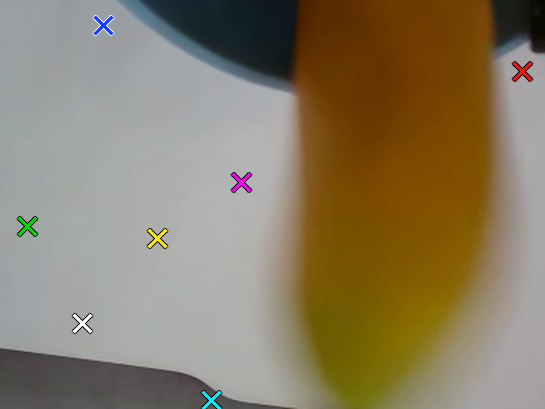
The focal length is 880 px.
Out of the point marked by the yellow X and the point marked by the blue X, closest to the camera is the point marked by the blue X.
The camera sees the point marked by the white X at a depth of 20 inches.
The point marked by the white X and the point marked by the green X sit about 4 inches from each other.
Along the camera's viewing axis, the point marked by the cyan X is 25 inches out.
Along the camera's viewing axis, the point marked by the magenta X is 18 inches out.
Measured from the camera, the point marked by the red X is 17 inches away.
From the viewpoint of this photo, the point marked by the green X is 18 inches away.
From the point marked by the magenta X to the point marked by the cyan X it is 9 inches.
